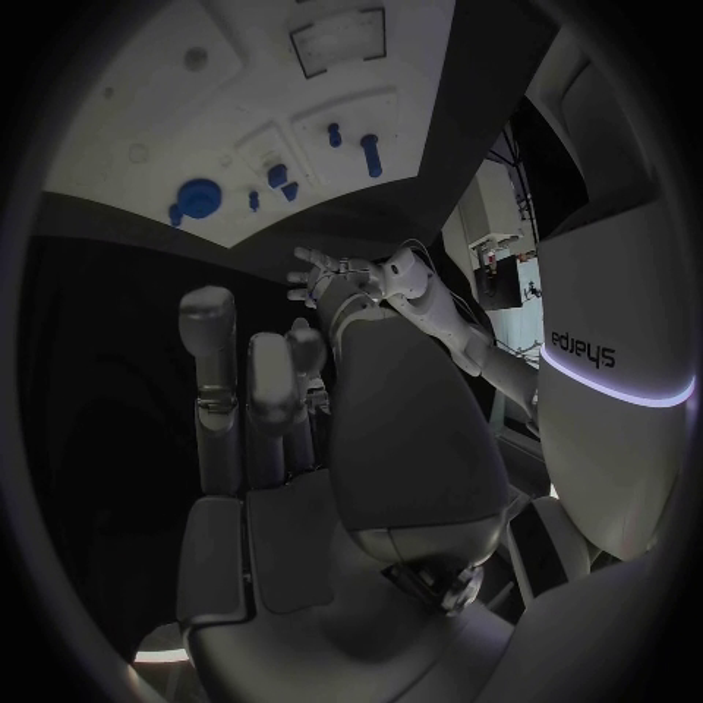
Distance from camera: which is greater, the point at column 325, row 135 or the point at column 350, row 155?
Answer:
The point at column 350, row 155
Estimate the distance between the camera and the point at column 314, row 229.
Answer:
~0.397m
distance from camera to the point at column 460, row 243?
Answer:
~1.411m
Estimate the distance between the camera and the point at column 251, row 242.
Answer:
~0.363m
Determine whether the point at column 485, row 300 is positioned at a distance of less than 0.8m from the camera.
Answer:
No
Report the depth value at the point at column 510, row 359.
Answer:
~0.416m
